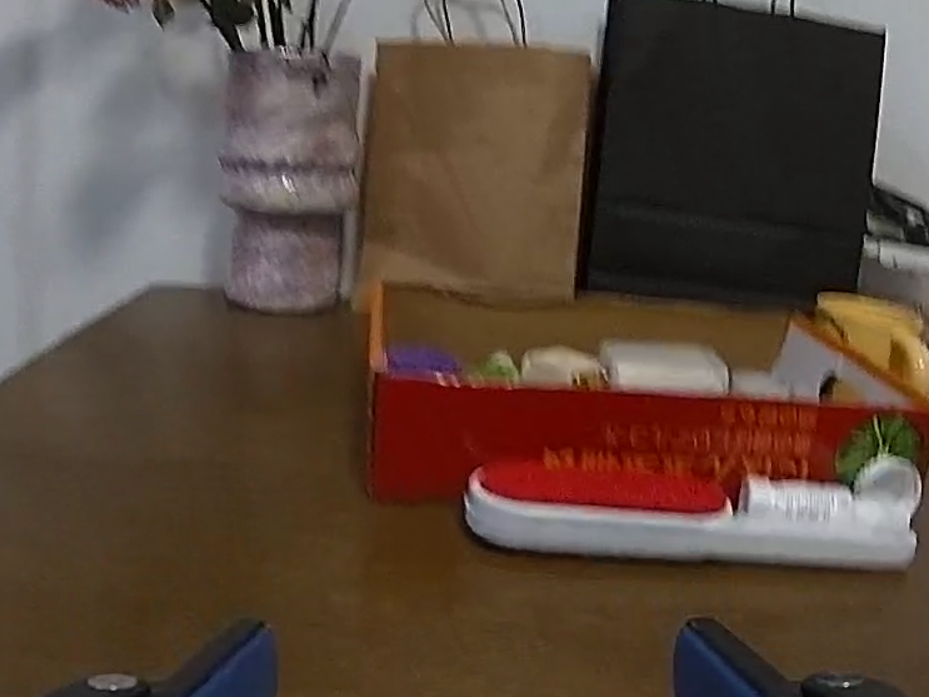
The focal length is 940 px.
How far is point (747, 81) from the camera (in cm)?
76.7
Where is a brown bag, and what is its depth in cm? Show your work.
Pixel: (479, 128)
Edges: (368, 129), (584, 146)
Apparent size = √((584 − 368)² + (146 − 129)²) = 217 px
Physical size ≈ 20.5 cm
Depth = focal length × physical size / apparent size = 940 × 20.5 / 217 = 88.8 cm
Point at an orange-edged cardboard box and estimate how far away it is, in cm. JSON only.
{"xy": [436, 427], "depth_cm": 46.6}
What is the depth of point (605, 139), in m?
0.791
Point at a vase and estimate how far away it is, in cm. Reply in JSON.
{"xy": [291, 105], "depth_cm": 77.1}
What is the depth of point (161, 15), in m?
0.715
